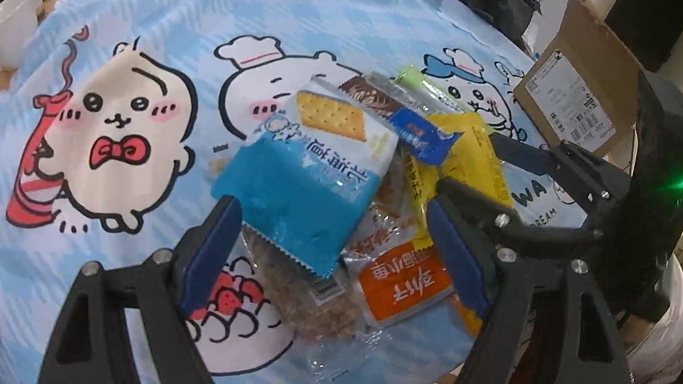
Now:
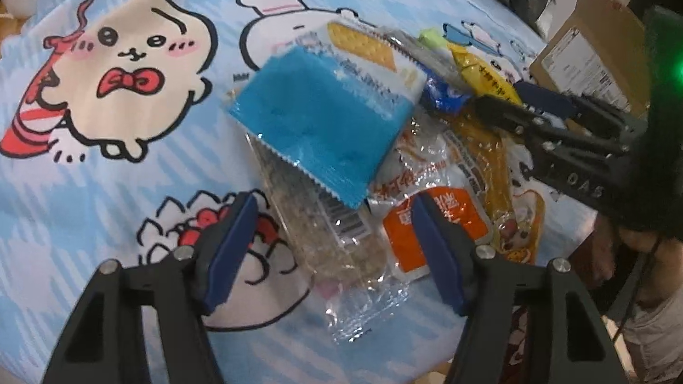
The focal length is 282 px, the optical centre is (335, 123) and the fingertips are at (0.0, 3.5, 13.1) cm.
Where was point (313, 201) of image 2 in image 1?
[292, 269]
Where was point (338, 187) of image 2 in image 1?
[311, 260]
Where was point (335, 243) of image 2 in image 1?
[313, 302]
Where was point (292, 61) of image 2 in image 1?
[261, 149]
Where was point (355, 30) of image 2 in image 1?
[325, 96]
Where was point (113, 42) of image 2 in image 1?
[98, 107]
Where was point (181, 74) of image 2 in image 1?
[166, 141]
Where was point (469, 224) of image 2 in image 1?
[436, 275]
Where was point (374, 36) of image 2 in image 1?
[346, 98]
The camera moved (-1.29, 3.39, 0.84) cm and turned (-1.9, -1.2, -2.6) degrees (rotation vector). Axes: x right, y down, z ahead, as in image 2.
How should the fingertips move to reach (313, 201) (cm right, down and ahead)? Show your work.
Same point in image 1: (292, 269)
Lens distortion: too large to triangulate
Estimated depth ~ 12.8 cm
Right of the camera ~ -1.0 cm
Down from the camera ~ 3.7 cm
From the fingertips = (right, down, depth) - fingertips = (-1.0, 3.7, 12.8) - (0.0, 3.5, 13.1) = (-1.0, 0.2, -0.3) cm
Between the fingers? yes
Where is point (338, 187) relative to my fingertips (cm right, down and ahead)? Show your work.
Same point in image 1: (311, 260)
Lens distortion: too large to triangulate
Estimated depth ~ 11.6 cm
Right of the camera = (x - centre x) * depth / focal length = (338 - 335) * 11.6 / 282 = 0.1 cm
Down from the camera = (y - centre y) * depth / focal length = (187 - 123) * 11.6 / 282 = 2.6 cm
From the fingertips = (right, down, depth) - fingertips = (0.1, 2.6, 11.6) - (0.0, 3.5, 13.1) = (0.1, -0.9, -1.5) cm
Between the fingers? maybe
